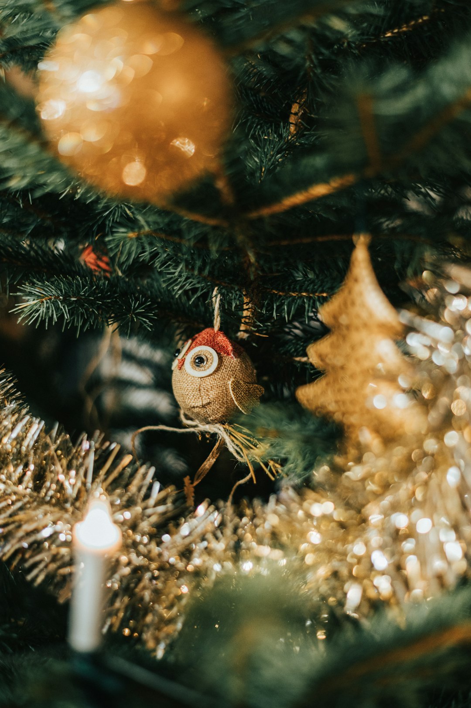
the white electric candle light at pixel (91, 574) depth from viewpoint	0.233 m.
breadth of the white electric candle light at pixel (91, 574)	0.012 m.
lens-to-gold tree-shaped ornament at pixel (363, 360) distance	0.260 m.
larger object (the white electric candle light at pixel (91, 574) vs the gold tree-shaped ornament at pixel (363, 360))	The gold tree-shaped ornament.
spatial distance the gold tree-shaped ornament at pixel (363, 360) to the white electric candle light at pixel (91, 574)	0.152 m.
